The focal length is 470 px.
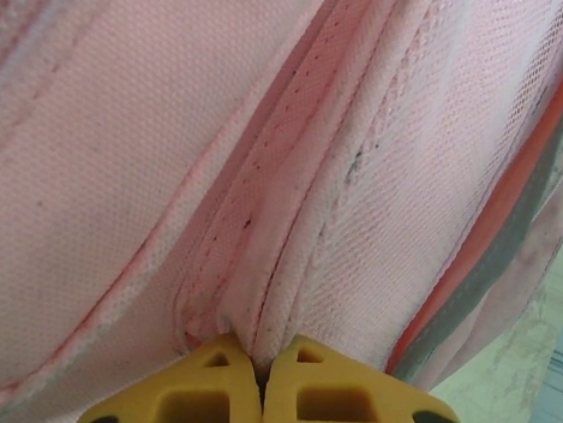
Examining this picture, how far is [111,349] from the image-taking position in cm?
8.9

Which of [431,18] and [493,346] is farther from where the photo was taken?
[493,346]

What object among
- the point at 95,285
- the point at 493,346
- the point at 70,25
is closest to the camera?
the point at 70,25

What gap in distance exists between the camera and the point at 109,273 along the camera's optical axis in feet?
0.261

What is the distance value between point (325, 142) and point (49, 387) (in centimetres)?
6.4

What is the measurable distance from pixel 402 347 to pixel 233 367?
75mm

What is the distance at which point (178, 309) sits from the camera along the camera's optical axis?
0.306ft

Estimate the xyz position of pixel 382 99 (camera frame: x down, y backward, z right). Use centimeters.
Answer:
(-1.9, -7.7, 1.7)

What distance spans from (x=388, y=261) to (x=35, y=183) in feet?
0.248

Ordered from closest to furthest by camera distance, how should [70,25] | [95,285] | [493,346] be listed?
[70,25] < [95,285] < [493,346]

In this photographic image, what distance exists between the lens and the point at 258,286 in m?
0.081

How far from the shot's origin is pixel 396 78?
7.8 centimetres

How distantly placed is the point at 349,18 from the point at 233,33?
22mm

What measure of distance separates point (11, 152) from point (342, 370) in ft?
0.194

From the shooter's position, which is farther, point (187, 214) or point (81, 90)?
point (187, 214)

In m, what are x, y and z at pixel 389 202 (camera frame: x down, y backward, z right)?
(-0.002, -0.096, 0.022)

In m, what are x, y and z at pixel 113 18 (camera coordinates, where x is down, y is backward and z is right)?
(-0.026, -0.060, -0.023)

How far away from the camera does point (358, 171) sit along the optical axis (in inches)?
3.12

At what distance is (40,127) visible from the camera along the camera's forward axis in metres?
0.061

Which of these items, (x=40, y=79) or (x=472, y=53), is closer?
(x=40, y=79)

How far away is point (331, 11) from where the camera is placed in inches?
3.23

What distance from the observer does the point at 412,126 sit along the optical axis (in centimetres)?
8.9

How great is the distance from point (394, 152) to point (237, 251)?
0.114 ft
